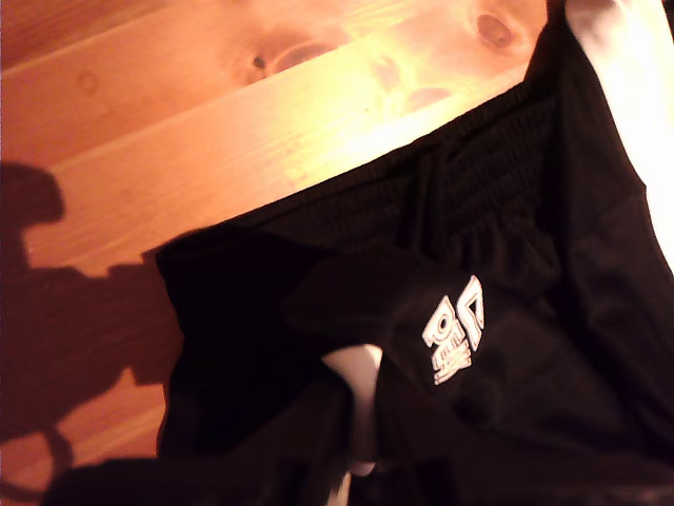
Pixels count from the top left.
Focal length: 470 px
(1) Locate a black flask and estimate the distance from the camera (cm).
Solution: not visible
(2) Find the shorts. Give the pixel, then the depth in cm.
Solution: 504,242, 27.7 cm
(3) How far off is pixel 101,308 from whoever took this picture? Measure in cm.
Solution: 25.3
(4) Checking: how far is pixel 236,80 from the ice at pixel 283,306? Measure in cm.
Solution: ice not found
